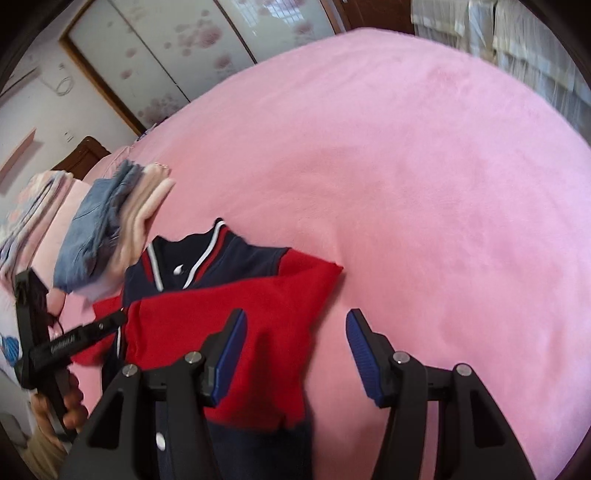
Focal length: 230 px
Checking the spot at (328, 132) against the spot at (382, 391), the farther from the camera turns out to be the spot at (328, 132).
The spot at (347, 398) lies at roughly 120 mm from the camera.
The spot at (312, 393) has a depth from the camera of 129 mm.
As the crow flies, the spot at (328, 132) to the spot at (312, 393) is 280 mm.
